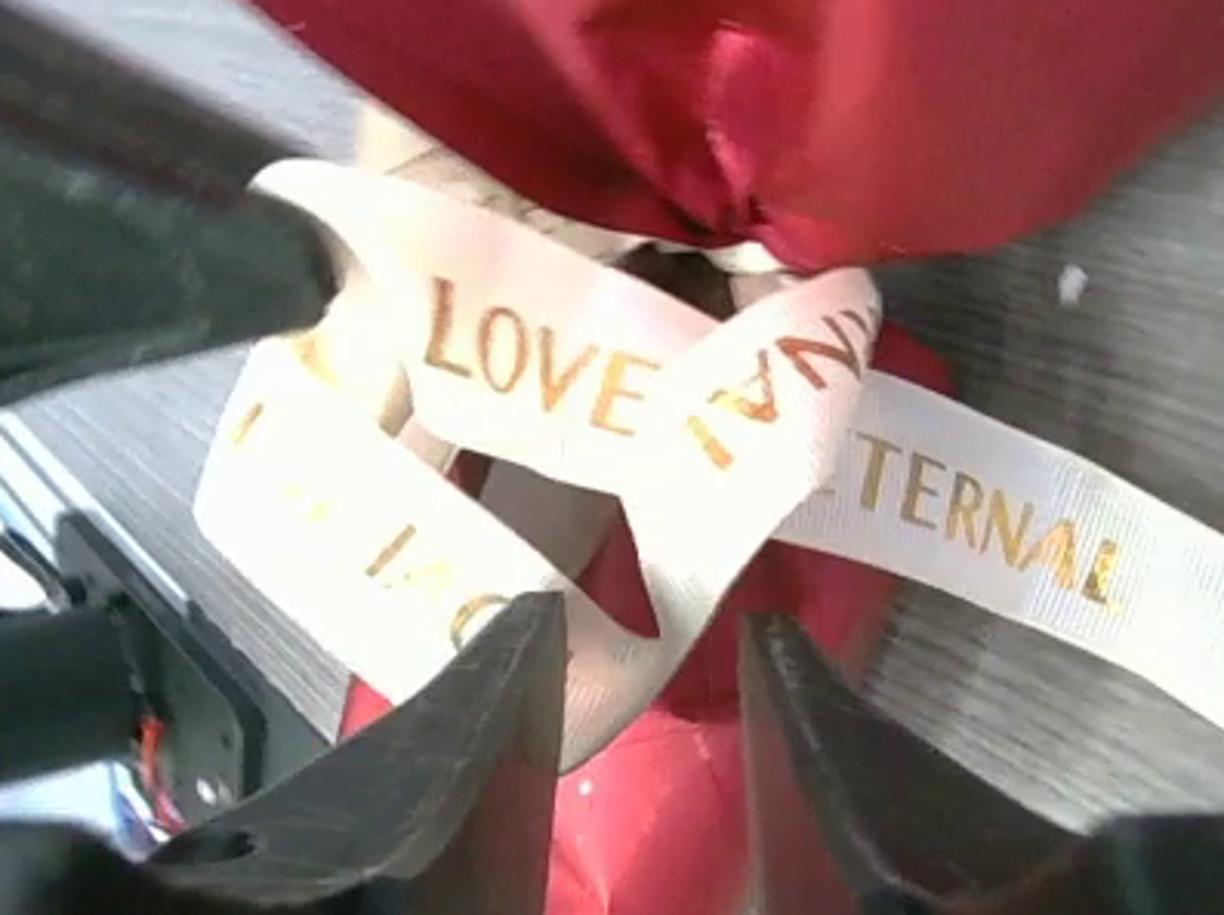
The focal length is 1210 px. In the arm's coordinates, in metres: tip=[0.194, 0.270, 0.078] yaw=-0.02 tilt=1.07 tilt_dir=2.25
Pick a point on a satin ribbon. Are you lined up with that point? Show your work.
Satin ribbon: at (1000, 506)
Going straight down, the gripper lands at: (645, 633)
Gap right in the image ≈ 0.018 m
Gap up in the image ≈ 0.013 m
Image right, in the arm's axes = (cos(yaw), sin(yaw)) = (cos(-0.02), sin(-0.02)) = (1.000, -0.020)
Image up, in the arm's axes = (-sin(yaw), cos(yaw)) = (0.020, 1.000)
Move = gap right · image right + gap up · image up = 0.018 · (1.000, -0.020) + 0.013 · (0.020, 1.000) = (0.018, 0.013) m
New position = tip + move = (0.194, 0.270) + (0.018, 0.013) = (0.212, 0.283) m
Length of the move = √(0.018² + 0.013²) = 0.022 m
Lined up (within 0.02 m)? 0.022 ≥ 0.02, so no
